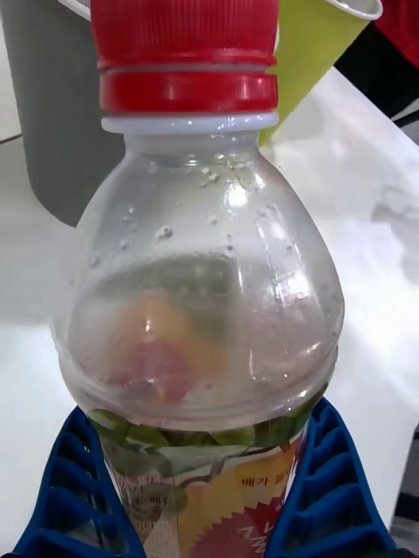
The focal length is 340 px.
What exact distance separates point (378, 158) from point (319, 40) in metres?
0.416

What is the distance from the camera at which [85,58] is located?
21.1 centimetres

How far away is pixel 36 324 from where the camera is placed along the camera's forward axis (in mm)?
318

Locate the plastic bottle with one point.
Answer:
(201, 288)

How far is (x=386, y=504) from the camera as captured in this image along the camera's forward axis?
0.379m

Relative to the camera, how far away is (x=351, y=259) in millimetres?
547

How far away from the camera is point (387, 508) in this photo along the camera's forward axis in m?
0.377

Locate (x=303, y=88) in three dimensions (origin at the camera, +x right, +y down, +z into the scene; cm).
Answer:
(13.1, -26.5, 46.7)

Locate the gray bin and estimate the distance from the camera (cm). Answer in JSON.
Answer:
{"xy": [44, 114], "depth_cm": 26.4}

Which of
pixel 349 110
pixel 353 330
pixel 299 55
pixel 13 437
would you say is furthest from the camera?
pixel 349 110

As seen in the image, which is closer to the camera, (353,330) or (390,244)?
(353,330)

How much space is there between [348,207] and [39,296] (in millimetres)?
520

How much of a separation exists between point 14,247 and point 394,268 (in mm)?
567

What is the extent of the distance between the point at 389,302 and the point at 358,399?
18.4cm

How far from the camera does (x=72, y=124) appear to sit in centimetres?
26.1

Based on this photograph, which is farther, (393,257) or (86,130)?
(393,257)

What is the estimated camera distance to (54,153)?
296 mm

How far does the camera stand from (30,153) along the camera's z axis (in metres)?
0.320

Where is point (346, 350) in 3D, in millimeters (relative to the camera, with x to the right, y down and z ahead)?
(184, 93, 458)
